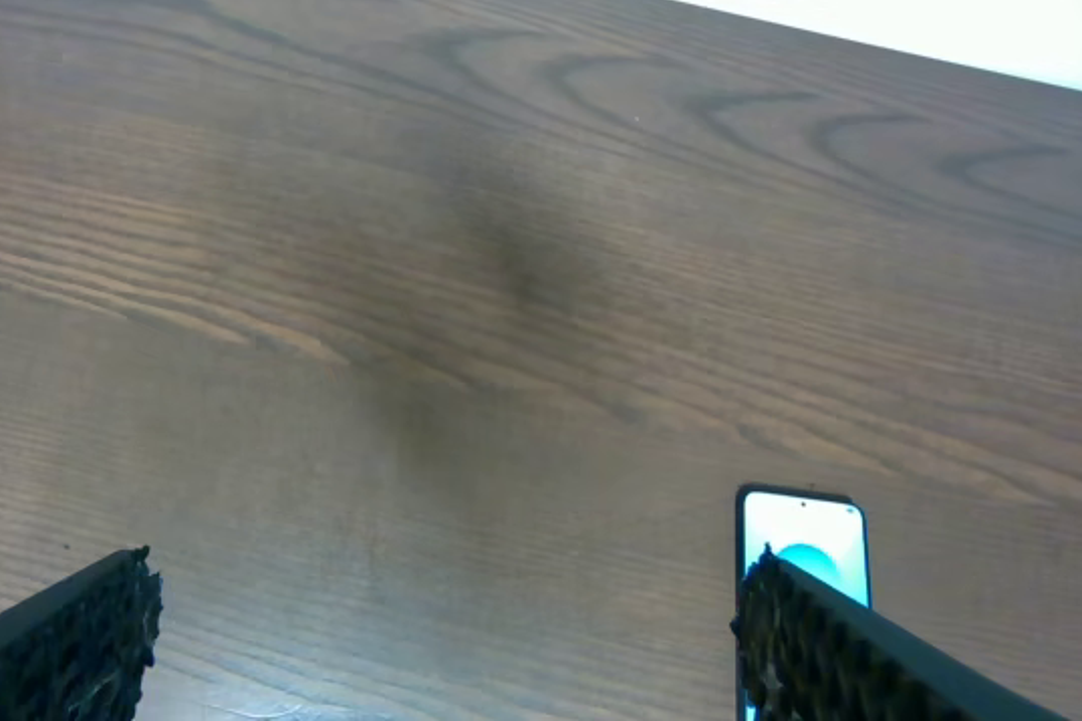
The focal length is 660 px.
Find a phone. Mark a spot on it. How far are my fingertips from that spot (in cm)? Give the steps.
Where the fingertips would meet: pixel (447, 590), depth ≈ 9.5 cm
Phone: pixel (800, 520), depth ≈ 38.0 cm
Forward = object depth - fingertip depth = 38.0 - 9.5 = 28.5 cm
Right of the fingertips ≈ 20.3 cm
Down from the fingertips ≈ 6.1 cm
Distance = √(forward² + right² + down²) = √(28.5² + 20.3² + 6.1²) = 35.5 cm
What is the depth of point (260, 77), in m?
0.454
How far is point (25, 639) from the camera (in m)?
0.069
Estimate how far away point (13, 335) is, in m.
0.378
